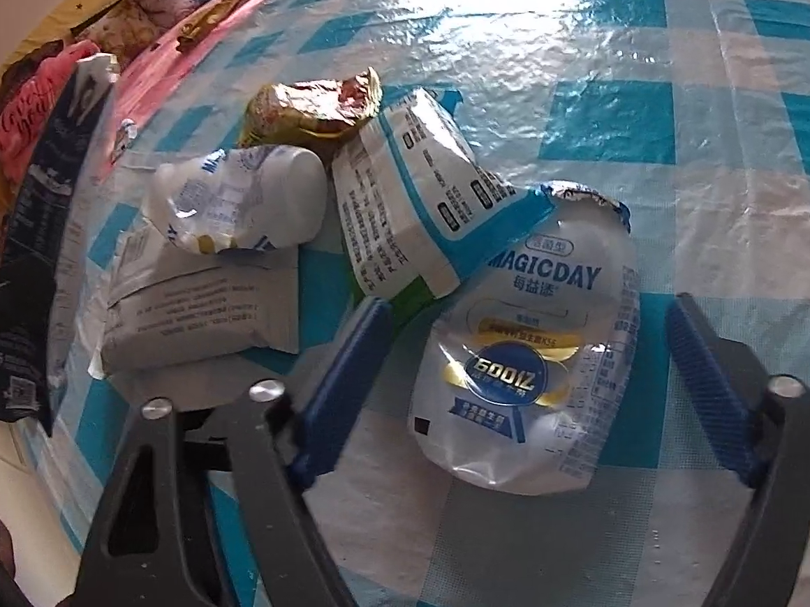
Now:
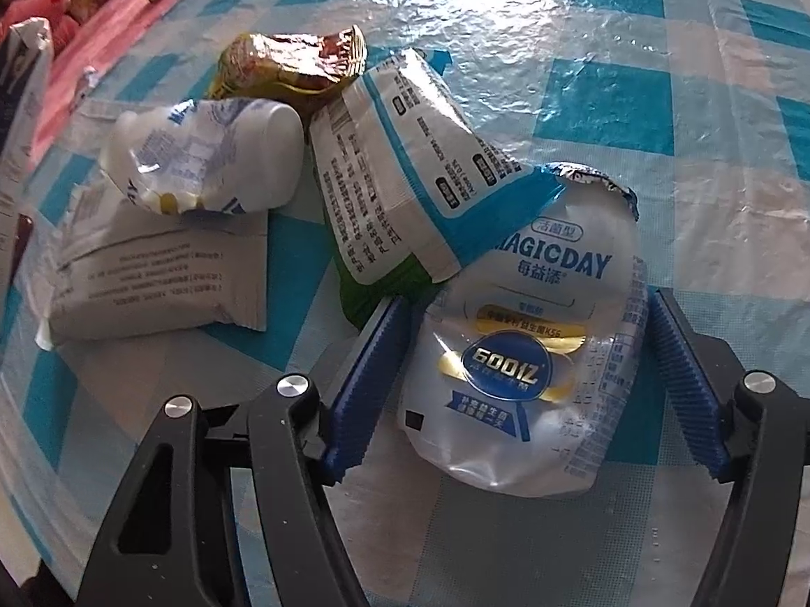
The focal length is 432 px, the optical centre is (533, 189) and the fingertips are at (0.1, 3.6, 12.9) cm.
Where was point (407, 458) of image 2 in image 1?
[418, 461]
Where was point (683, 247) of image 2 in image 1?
[683, 254]
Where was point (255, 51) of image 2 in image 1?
[278, 101]
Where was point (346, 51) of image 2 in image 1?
[363, 93]
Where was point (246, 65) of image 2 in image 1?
[269, 114]
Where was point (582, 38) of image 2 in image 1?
[584, 58]
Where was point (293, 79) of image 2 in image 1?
[313, 125]
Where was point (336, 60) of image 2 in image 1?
[354, 102]
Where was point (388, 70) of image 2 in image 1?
[400, 109]
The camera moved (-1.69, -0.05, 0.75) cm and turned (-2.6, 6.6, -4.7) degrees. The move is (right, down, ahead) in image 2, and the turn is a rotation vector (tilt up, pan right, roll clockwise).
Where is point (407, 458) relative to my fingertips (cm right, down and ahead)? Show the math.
Same point in image 1: (418, 461)
Lens distortion: large, but it mostly cancels out here
Without the rotation = (418, 461) rotated by (2.6, -6.6, 4.7) degrees = (345, 432)
Disparity in x = 345 - 407 = -62 px
Pixels from centre = 345 - 533 = -188 px
Depth = (focal length · move right - pixels from centre · move ahead) / disparity = (432 · (-1.69) - (-188) · 0.75) / (-62) = (-730.08 - (-141)) / (-62) = -589.08 / (-62) = 9.5 cm
Right of the camera ≈ -3.4 cm
Down from the camera ≈ 7.2 cm
Offset = (right, down, depth) - fingertips = (-3.4, 7.2, 9.5) - (0.1, 3.6, 12.9) = (-3.5, 3.6, -3.4) cm
Between the fingers? no
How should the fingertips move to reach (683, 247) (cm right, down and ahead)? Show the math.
Same point in image 1: (683, 254)
Lens distortion: small
Without the rotation = (683, 254) rotated by (2.6, -6.6, 4.7) degrees = (624, 242)
Disparity in x = 624 - 683 = -59 px
Pixels from centre = 624 - 533 = 91 px
Depth = (focal length · move right - pixels from centre · move ahead) / disparity = (432 · (-1.69) - 91 · 0.75) / (-59) = (-730.08 - 68.25) / (-59) = -798.33 / (-59) = 13.5 cm
Right of the camera ≈ 4.9 cm
Down from the camera ≈ 1.9 cm
Offset = (right, down, depth) - fingertips = (4.9, 1.9, 13.5) - (0.1, 3.6, 12.9) = (4.8, -1.7, 0.6) cm
Between the fingers? maybe
